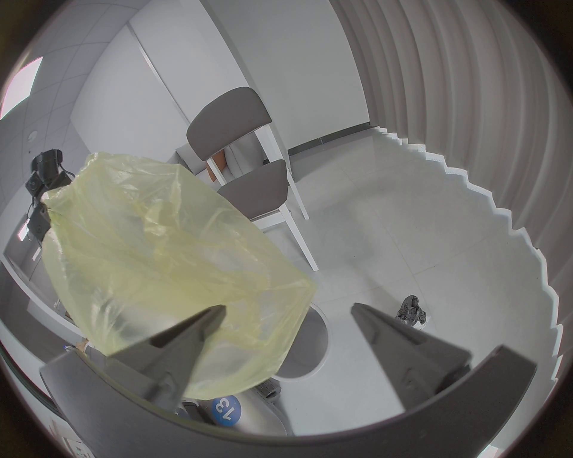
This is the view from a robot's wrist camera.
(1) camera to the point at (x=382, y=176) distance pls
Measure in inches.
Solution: ~38.1 in.
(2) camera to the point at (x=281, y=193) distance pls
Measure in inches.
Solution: ~18.2 in.
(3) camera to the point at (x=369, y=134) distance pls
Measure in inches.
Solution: ~59.6 in.
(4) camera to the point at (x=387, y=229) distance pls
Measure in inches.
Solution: ~27.8 in.
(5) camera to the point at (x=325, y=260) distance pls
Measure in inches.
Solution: ~29.6 in.
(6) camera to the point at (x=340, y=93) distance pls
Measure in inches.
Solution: ~52.9 in.
